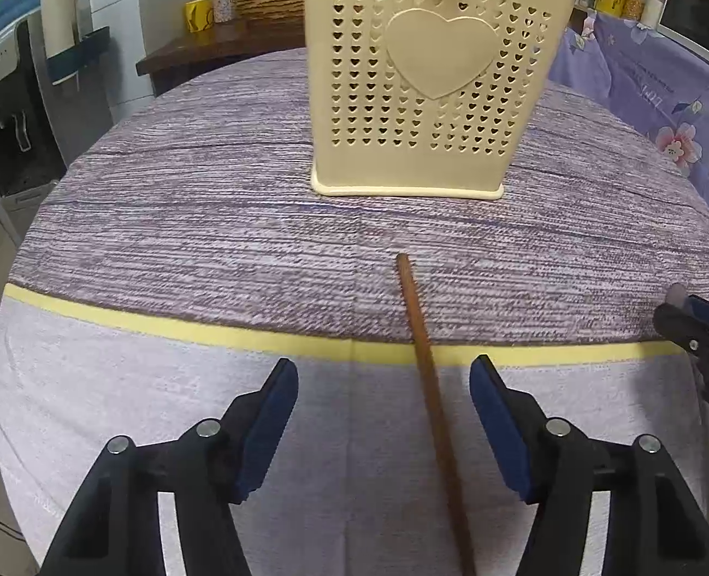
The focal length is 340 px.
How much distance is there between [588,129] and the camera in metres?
0.307

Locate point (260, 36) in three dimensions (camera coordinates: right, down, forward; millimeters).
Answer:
(-211, -516, 533)

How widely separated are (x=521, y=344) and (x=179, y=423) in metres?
0.161

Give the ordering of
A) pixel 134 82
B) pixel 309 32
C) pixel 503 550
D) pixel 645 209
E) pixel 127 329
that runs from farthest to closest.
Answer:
pixel 134 82 > pixel 645 209 > pixel 127 329 > pixel 309 32 > pixel 503 550

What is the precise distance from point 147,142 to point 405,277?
0.279 metres

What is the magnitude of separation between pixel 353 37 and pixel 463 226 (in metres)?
0.125

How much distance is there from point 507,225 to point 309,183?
0.131 metres

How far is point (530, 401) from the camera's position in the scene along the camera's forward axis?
0.078 meters

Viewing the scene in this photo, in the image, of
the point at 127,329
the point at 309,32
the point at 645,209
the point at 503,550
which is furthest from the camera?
the point at 645,209

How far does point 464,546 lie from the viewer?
0.094 meters

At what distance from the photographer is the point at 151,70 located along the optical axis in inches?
21.34

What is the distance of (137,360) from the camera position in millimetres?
137

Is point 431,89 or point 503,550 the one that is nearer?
point 503,550

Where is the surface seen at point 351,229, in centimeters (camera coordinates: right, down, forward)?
(-0.2, -3.3, 18.7)

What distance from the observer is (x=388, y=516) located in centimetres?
10.4

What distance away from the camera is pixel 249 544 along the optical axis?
9.5 centimetres

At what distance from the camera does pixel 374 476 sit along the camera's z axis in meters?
0.113

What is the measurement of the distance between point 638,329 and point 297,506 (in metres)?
0.206

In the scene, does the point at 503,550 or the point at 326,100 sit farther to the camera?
the point at 326,100

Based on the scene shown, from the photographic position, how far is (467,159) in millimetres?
186

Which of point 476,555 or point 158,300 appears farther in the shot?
point 158,300

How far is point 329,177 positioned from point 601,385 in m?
0.195

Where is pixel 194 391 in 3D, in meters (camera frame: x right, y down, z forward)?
(-0.071, 0.045, 0.131)
